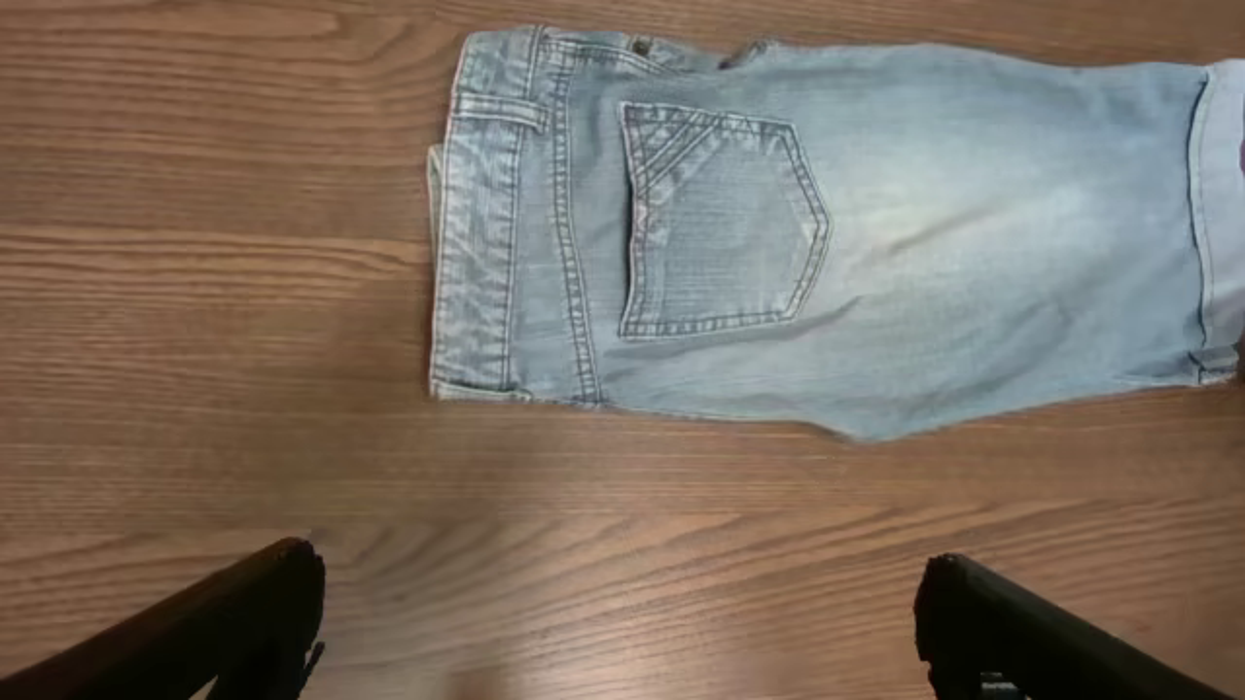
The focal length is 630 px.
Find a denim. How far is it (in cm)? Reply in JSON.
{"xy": [876, 242], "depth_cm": 39.1}
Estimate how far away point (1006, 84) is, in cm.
40.9
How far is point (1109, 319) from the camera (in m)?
0.444
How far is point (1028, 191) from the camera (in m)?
0.419
